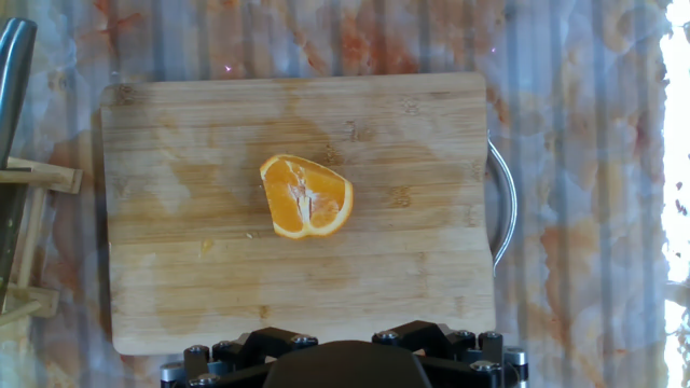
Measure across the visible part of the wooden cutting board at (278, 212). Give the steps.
Actual size ≈ 32.4 cm
Edge pixels: (107, 220), (482, 203)
Size in the image = √((482 − 107)² + (220 − 203)²) = 375 px
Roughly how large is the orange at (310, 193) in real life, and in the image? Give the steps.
Actual size ≈ 6.8 cm
Edge pixels: (267, 199), (352, 189)
Size in the image = √((352 − 267)² + (199 − 189)²) = 86 px
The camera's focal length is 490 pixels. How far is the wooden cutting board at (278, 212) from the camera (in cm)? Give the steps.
Distance from the camera = focal length × actual size ÷ size in the image = 490 × 32.4 ÷ 375 = 42.3 cm
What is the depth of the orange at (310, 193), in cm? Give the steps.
Distance from the camera = focal length × actual size ÷ size in the image = 490 × 6.8 ÷ 86 = 38.7 cm
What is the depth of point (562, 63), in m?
0.443
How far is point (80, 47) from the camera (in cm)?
43.3
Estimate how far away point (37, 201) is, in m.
0.426
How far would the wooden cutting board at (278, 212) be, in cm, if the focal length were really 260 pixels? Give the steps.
Distance from the camera = focal length × actual size ÷ size in the image = 260 × 32.4 ÷ 375 = 22.5 cm
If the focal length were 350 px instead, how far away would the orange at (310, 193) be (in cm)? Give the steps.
Distance from the camera = focal length × actual size ÷ size in the image = 350 × 6.8 ÷ 86 = 27.7 cm
